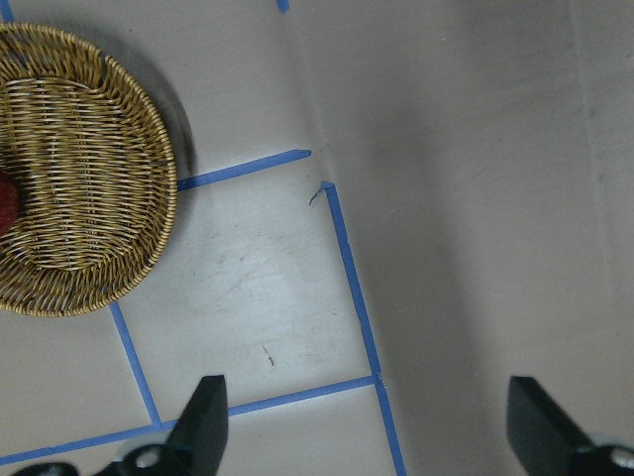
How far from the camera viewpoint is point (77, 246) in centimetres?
43.5

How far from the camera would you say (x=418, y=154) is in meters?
0.417

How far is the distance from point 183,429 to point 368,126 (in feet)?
1.119

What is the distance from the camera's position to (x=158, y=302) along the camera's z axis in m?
0.455

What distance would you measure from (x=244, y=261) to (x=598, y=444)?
0.369 m

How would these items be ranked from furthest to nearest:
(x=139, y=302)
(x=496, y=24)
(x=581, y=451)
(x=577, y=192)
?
(x=139, y=302)
(x=577, y=192)
(x=496, y=24)
(x=581, y=451)

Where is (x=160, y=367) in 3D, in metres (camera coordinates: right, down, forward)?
(-0.167, 0.133, 0.471)

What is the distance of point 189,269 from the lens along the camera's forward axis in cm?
44.6

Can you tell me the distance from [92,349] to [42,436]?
12.4cm

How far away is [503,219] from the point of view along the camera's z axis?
0.430 metres

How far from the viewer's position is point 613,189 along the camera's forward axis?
0.423 metres

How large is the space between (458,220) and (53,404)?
45.3 cm

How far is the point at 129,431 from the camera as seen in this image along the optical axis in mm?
490

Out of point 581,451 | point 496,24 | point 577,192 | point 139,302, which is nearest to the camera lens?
point 581,451

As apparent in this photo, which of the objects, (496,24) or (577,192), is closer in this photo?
(496,24)

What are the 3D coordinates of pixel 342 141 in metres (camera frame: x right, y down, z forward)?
(0.015, -0.086, 0.415)

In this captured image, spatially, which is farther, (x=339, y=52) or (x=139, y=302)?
(x=139, y=302)

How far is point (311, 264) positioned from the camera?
44.3 centimetres

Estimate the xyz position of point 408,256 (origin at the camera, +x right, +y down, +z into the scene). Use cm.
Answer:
(7.9, 1.8, 44.0)

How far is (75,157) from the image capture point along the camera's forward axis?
41.8cm

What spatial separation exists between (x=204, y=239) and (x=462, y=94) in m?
0.268

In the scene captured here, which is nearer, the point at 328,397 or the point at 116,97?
the point at 116,97

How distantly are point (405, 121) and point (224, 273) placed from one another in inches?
8.67
